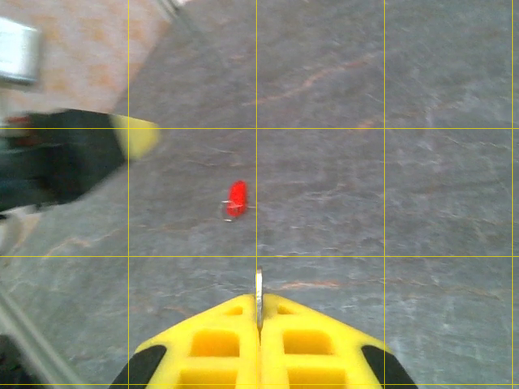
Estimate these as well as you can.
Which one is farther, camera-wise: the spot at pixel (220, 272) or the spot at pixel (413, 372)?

the spot at pixel (220, 272)

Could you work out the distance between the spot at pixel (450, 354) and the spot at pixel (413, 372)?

1.1 inches

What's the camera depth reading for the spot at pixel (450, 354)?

8.3 inches

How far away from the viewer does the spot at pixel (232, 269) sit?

12.8 inches

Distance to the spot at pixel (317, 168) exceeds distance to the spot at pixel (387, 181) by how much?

1.8 inches

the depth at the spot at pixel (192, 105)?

20.2 inches

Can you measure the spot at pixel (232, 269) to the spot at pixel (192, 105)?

11.8 inches

